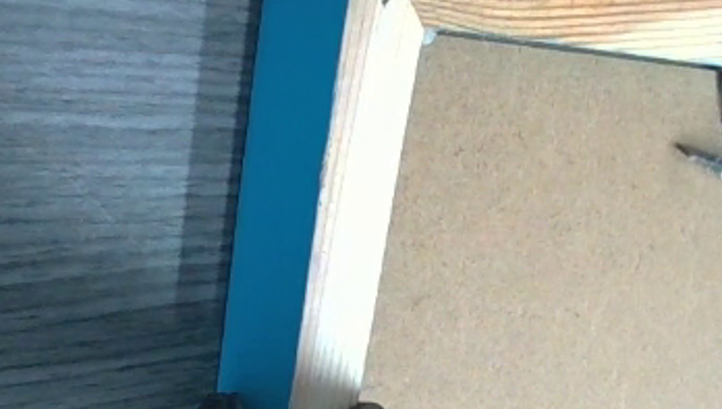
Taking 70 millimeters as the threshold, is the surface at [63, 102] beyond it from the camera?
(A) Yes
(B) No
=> A
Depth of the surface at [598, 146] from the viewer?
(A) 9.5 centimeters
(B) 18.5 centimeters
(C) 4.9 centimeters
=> B
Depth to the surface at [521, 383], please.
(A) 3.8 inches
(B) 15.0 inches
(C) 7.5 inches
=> C
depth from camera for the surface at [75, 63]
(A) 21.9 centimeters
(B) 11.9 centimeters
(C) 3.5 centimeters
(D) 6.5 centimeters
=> B
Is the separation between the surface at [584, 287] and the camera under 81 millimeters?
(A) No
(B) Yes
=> A
